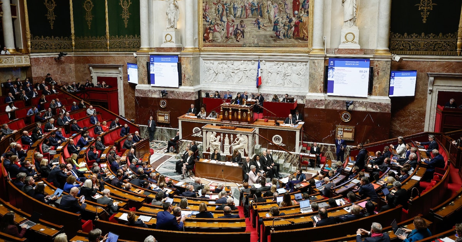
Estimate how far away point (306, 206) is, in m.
8.078
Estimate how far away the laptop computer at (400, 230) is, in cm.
639.5
